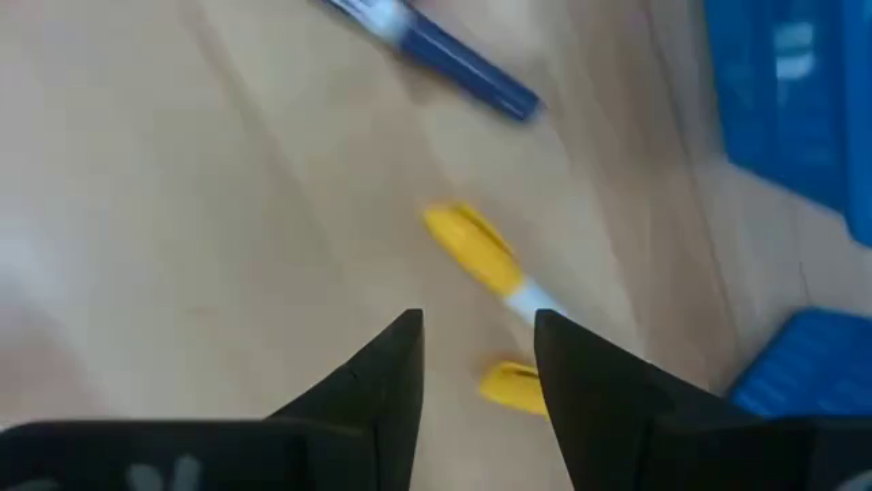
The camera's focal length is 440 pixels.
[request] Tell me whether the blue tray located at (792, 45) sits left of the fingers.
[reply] nope
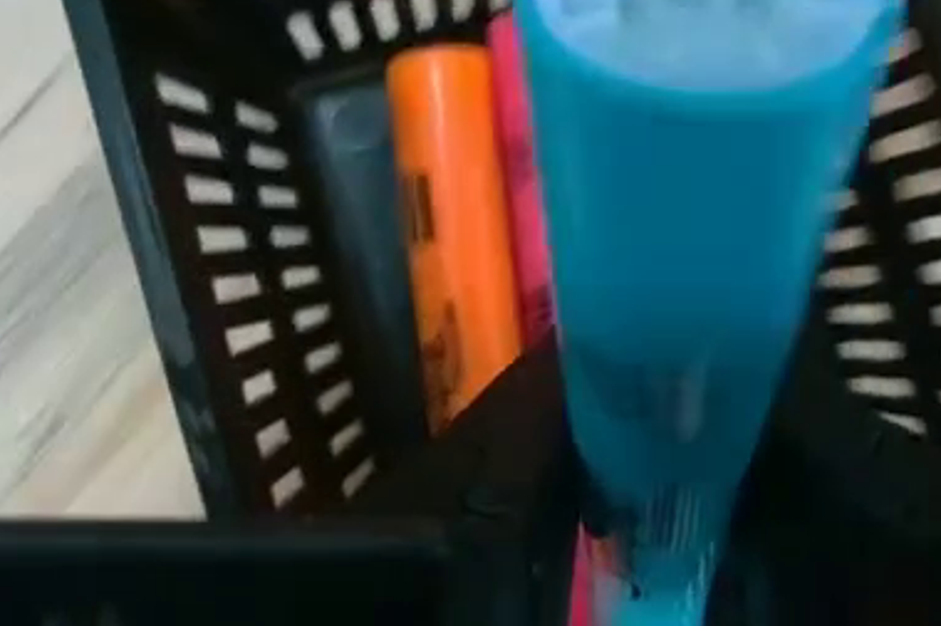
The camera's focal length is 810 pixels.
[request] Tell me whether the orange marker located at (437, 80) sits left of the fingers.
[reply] yep
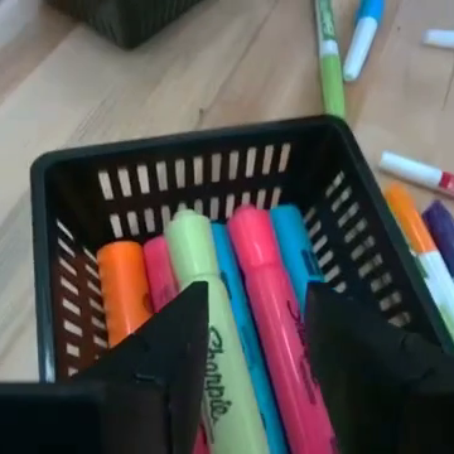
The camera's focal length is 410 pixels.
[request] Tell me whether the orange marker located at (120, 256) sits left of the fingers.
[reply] yep
